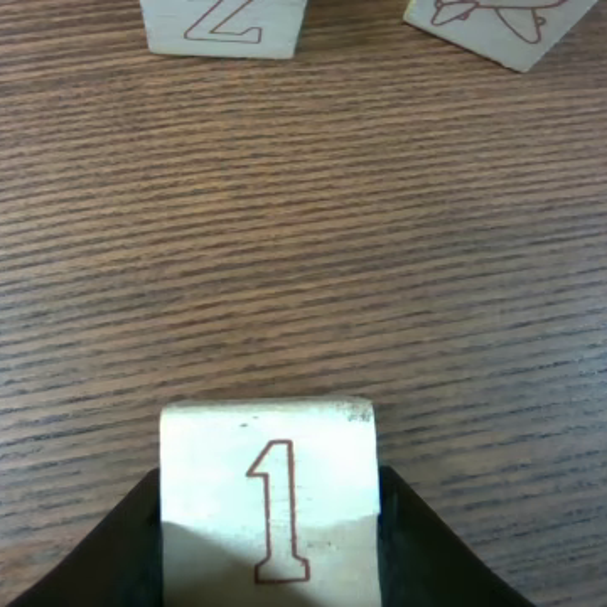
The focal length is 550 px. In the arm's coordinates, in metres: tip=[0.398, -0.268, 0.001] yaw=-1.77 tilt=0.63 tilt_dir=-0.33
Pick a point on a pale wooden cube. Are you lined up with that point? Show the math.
Pale wooden cube: pixel (213, 27)
Spot straight below the gripper: (271, 498)
Offset right in the picture: about -0.013 m
Offset up in the picture: about 0.088 m
Picture right, in the arm's axes = (cos(yaw), sin(yaw)) = (cos(-1.77), sin(-1.77)) = (-0.198, -0.980)
Picture up, in the arm's axes = (-sin(yaw), cos(yaw)) = (0.980, -0.198)
Move = offset right * picture right + offset up * picture up = -0.013 * (-0.198, -0.980) + 0.088 * (0.980, -0.198) = (0.089, -0.005) m
Goal = tip + move = (0.398, -0.268) + (0.089, -0.005) = (0.487, -0.273) m
Distance to move = sqrt(0.089^2 + (-0.005)^2) = 0.089 m
Lined up (within 0.02 m)? 0.089 >= 0.02, so no
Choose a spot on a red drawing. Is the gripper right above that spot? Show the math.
Red drawing: pixel (528, 27)
Spot straight below the gripper: (271, 498)
Offset right in the picture: about 0.050 m
Offset up in the picture: about 0.092 m
Picture right, in the arm's axes = (cos(yaw), sin(yaw)) = (cos(-1.77), sin(-1.77)) = (-0.198, -0.980)
Picture up, in the arm's axes = (-sin(yaw), cos(yaw)) = (0.980, -0.198)
Move = offset right * picture right + offset up * picture up = 0.050 * (-0.198, -0.980) + 0.092 * (0.980, -0.198) = (0.080, -0.067) m
Goal = tip + move = (0.398, -0.268) + (0.080, -0.067) = (0.478, -0.335) m
Distance to move = sqrt(0.080^2 + (-0.067)^2) = 0.104 m
Lined up (within 0.02 m)? 0.104 >= 0.02, so no
